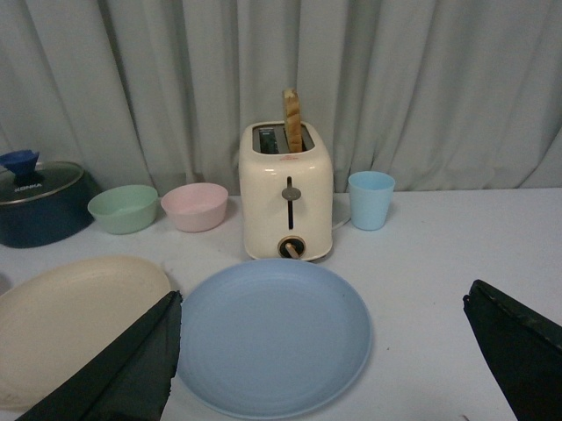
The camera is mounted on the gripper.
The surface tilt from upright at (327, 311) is 82 deg.
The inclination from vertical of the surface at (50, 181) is 88 deg.
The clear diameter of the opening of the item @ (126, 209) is 10.3 cm.
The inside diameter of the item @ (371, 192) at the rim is 7.1 cm.
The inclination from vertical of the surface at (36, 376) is 83 deg.
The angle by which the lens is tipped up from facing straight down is 60 deg.
